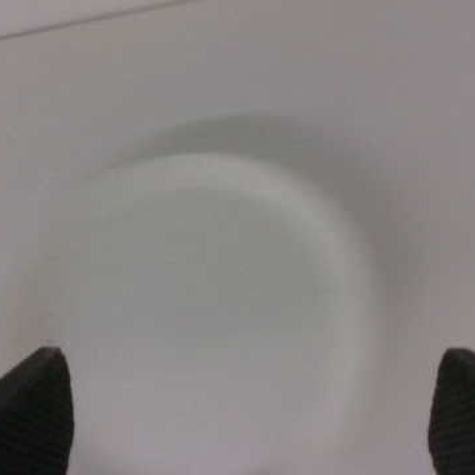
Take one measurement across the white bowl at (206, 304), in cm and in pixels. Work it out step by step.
True span ≈ 16.9 cm
Edge pixels: (44, 314), (375, 314)
Span in the image = 375 - 44 = 331 px
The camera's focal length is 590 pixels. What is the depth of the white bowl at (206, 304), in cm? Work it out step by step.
Distance = focal length × true span / span in the image = 590 × 16.9 / 331 = 30.1 cm
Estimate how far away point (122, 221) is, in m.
0.32
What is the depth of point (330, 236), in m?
0.30
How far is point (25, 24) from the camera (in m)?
0.33
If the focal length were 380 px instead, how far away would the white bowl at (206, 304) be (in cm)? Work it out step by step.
Distance = focal length × true span / span in the image = 380 × 16.9 / 331 = 19.4 cm
